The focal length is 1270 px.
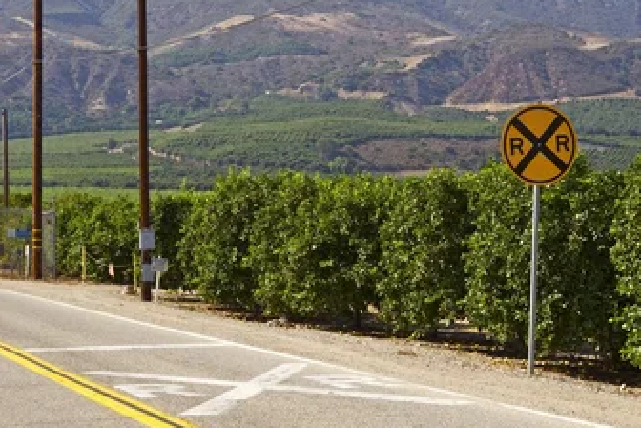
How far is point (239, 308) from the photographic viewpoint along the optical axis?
27.8 metres

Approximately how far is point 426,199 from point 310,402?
8.00m

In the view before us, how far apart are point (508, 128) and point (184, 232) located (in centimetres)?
1655

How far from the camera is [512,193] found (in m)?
16.8

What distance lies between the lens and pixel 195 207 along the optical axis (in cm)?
2935

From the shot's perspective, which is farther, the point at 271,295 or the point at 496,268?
the point at 271,295

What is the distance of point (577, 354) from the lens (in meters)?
18.0

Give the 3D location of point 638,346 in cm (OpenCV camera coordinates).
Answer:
(353, 147, 1408)

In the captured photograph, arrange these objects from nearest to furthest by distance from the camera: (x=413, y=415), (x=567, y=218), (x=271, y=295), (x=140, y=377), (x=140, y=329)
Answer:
(x=413, y=415), (x=140, y=377), (x=567, y=218), (x=140, y=329), (x=271, y=295)

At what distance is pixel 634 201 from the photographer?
14.4 metres

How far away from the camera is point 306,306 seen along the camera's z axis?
2227 cm

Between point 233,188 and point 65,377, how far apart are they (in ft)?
43.8

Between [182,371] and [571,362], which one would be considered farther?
[571,362]

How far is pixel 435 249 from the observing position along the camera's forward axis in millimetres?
18705

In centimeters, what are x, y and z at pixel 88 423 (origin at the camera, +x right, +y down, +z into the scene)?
(-194, 174, 1054)

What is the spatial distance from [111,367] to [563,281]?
5613 millimetres

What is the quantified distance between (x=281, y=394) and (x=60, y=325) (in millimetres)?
8825

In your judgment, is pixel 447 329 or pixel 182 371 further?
pixel 447 329

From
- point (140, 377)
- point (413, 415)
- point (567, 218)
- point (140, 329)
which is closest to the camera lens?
point (413, 415)

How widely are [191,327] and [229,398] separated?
8182mm

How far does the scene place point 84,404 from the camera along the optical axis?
11.6 metres

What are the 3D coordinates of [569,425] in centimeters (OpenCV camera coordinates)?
(204, 173, 1036)

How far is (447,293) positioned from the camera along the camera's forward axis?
60.7ft
